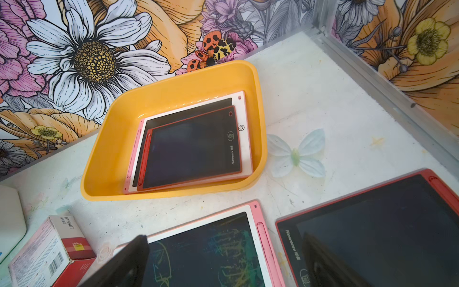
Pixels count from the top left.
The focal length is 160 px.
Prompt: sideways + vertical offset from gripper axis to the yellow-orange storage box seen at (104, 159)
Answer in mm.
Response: Left 267 mm, down 86 mm.

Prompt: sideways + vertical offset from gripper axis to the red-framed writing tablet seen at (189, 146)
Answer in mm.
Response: Left 81 mm, down 62 mm.

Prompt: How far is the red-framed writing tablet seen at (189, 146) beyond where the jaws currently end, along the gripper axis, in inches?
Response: Around 9.9 in.

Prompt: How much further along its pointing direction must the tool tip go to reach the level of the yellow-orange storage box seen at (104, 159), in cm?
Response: Around 24.1 cm.

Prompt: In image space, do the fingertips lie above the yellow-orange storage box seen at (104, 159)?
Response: No.

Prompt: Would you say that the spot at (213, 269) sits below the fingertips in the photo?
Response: Yes.

